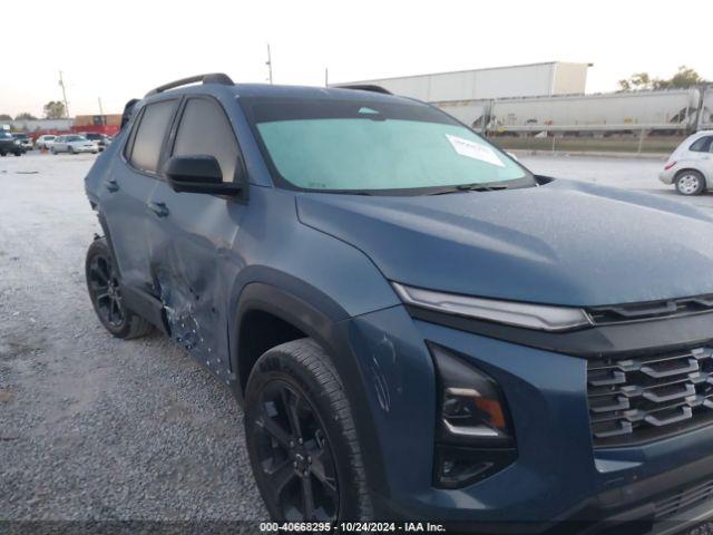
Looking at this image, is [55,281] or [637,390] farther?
[55,281]

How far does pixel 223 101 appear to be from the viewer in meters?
2.74

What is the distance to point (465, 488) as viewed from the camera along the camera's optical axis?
1.49 metres

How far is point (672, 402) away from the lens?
5.14 feet

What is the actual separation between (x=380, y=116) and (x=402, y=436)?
1.97 metres

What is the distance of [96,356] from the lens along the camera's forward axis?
12.9 ft

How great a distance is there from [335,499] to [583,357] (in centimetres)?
96

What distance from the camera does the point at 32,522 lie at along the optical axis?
7.48 feet

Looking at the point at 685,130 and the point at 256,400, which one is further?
the point at 685,130

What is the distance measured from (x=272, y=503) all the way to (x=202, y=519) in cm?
38

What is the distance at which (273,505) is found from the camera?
84.7 inches

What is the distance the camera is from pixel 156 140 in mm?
3393

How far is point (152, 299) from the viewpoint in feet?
10.9

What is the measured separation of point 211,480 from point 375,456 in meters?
1.29

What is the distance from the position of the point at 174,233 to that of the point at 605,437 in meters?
2.22

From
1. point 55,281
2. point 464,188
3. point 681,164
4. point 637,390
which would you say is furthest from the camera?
point 681,164

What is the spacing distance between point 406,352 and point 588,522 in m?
0.65

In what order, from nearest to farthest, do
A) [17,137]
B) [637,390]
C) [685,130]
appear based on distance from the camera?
[637,390], [685,130], [17,137]

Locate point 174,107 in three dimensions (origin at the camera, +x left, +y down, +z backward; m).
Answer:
(1.09, -0.96, -3.27)

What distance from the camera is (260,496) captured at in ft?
8.06

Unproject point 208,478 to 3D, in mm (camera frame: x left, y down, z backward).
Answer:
(701, 1002, -2584)

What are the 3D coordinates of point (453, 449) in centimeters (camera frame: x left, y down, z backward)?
(-27, 50, -150)
